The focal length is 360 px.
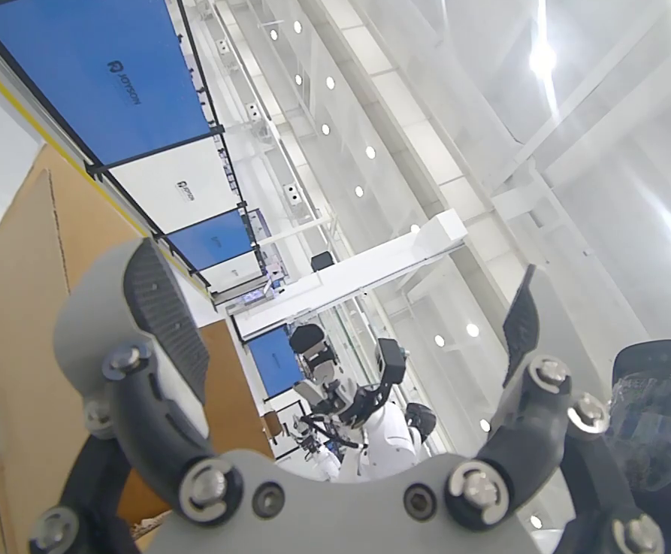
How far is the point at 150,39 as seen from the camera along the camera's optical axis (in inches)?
86.35

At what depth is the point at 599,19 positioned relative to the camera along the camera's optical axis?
358.0 centimetres

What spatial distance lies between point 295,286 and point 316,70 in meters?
5.128

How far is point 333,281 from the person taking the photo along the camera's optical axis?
6.577 meters

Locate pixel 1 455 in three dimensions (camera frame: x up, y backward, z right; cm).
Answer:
(-11.5, -22.7, -21.4)

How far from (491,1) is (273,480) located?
20.285 feet

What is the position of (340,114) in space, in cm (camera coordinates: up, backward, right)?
(367.3, -786.2, 12.2)

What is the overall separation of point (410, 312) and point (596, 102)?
17.634ft

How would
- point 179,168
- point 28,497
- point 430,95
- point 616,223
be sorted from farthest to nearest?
point 430,95 → point 616,223 → point 179,168 → point 28,497

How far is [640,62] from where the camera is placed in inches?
137.21

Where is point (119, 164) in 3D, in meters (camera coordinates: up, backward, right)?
(0.973, -3.026, -1.880)

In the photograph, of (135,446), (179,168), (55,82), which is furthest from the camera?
(179,168)

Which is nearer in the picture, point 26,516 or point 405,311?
point 26,516

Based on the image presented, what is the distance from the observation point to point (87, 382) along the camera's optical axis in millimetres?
82

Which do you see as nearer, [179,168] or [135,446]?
[135,446]

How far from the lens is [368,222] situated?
859.7cm

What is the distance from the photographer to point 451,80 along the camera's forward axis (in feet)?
17.972

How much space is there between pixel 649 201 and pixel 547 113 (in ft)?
5.520

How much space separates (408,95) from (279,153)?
3307mm

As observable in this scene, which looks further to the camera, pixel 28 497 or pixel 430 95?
pixel 430 95

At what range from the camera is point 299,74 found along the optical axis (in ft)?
27.859

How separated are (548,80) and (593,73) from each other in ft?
1.862

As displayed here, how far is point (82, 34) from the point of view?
78.93 inches
